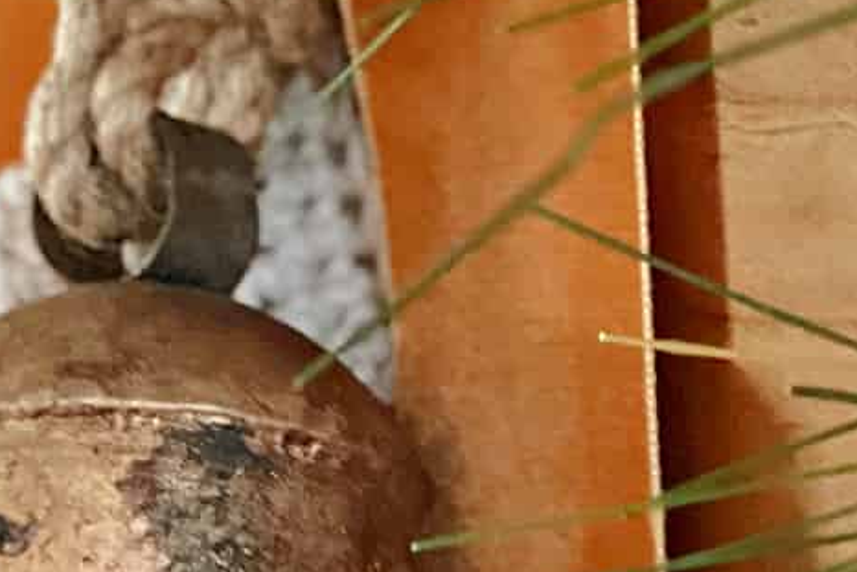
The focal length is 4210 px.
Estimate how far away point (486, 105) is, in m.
0.752
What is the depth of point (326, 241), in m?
0.826
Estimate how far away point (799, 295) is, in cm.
70.4
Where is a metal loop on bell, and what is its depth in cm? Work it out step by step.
Position in the image: (186, 217)
Edge pixels: (61, 276), (258, 179)
Apparent size = sqrt((258 - 61)**2 + (276 - 179)**2) = 220 px
Actual size ~ 3.8 cm
Distance from the camera = focal length * actual size / apparent size = 4210 * 3.8 / 220 = 72.7 cm
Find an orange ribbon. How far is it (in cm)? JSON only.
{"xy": [480, 446], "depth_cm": 73.6}
